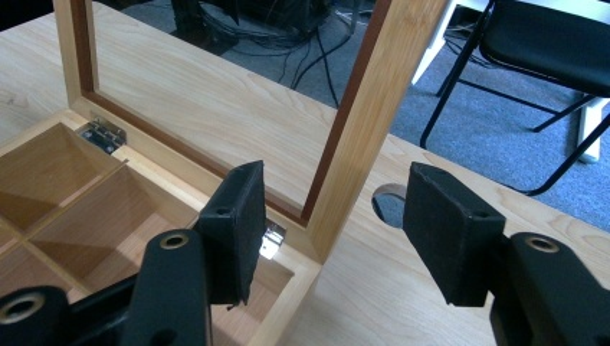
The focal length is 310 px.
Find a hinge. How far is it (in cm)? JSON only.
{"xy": [102, 133], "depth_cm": 22.7}
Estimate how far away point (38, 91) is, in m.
0.352
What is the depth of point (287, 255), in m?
0.181
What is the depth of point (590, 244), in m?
0.285
